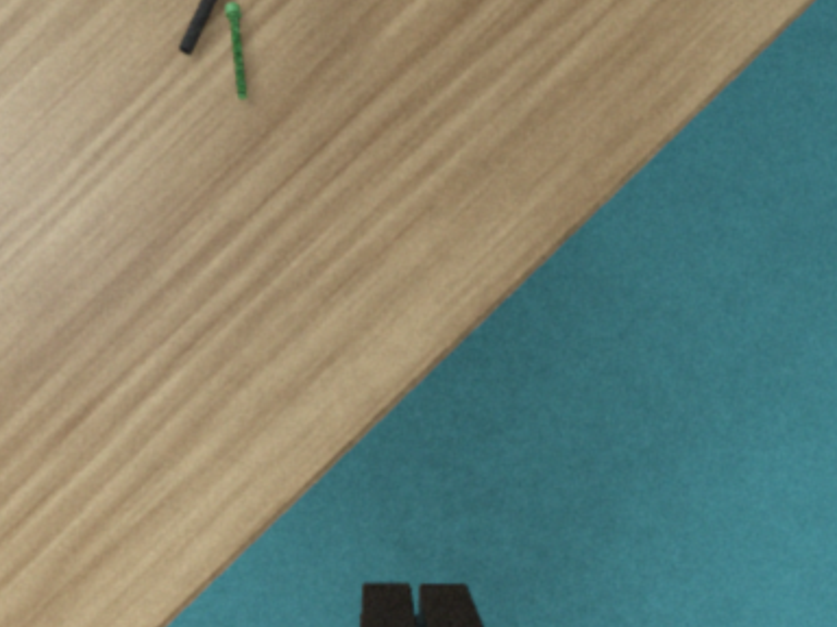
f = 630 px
Need to align with the bolt: what's my horizontal and vertical correction? Report lengths in centimetres.
left 4.0, up 8.1
How much approach distance remains between the fingertips and the bolt? Report lengths in centimetres.
14.5
Required end-effector translation to pixel column 249, row 223? Report lengths in centimetres.
left 3.6, up 3.3, forward 12.9
what is distance of pixel column 543, row 240 to the camera
Report lengths in centimetres.
18.6
What lateral and vertical jog brings the TCP onto the line toward pixel column 543, row 240? Report lengths in centimetres.
right 5.1, up 2.8
